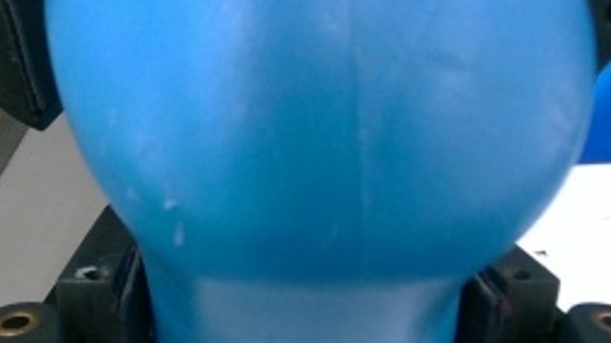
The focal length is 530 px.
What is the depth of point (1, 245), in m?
1.261
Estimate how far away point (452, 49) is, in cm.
4.3
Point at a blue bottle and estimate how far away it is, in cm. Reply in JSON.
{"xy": [324, 64], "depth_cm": 4.3}
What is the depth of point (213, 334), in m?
0.065
